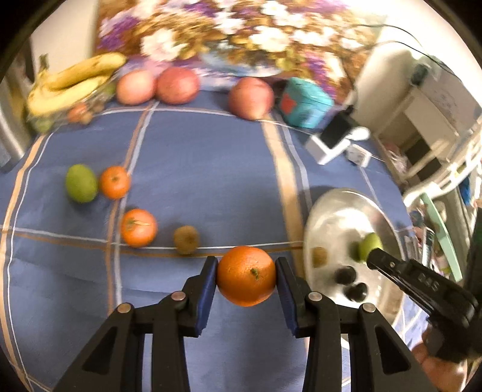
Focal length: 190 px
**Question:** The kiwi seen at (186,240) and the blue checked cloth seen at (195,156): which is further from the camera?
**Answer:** the blue checked cloth

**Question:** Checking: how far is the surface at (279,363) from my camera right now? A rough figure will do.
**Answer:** 147 millimetres

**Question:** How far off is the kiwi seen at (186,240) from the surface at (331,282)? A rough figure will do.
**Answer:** 186 millimetres

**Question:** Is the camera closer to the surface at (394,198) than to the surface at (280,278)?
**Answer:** no

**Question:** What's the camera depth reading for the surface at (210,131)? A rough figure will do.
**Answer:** 257 millimetres

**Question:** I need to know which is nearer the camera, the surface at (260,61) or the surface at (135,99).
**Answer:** the surface at (135,99)

